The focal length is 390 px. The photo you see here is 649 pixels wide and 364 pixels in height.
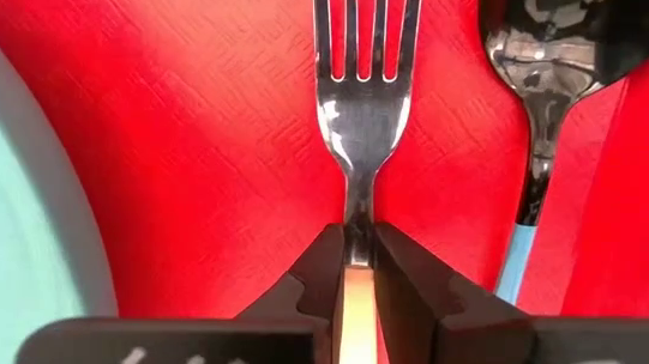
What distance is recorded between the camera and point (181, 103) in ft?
0.341

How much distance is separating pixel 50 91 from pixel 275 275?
8.5 centimetres

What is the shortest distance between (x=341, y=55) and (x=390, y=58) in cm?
1.2

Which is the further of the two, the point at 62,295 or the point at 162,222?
the point at 162,222

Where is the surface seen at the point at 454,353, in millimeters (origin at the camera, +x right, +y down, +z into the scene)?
(17, 23, 53)

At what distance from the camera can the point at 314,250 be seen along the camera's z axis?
0.277 ft

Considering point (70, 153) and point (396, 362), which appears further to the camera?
point (70, 153)

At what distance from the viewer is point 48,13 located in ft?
0.334

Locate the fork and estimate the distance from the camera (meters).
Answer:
(358,110), 0.097 meters

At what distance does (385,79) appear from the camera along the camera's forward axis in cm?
9.5

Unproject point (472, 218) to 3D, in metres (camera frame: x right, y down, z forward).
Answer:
(0.039, 0.010, 0.104)

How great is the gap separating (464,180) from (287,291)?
5.8cm

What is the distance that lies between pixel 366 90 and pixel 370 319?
0.063 m

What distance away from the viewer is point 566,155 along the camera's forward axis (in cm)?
9.7

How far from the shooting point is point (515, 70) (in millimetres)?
90

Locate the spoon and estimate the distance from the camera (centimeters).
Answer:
(547, 62), 8.9 centimeters

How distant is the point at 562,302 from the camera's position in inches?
4.29

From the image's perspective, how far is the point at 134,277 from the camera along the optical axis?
0.126m
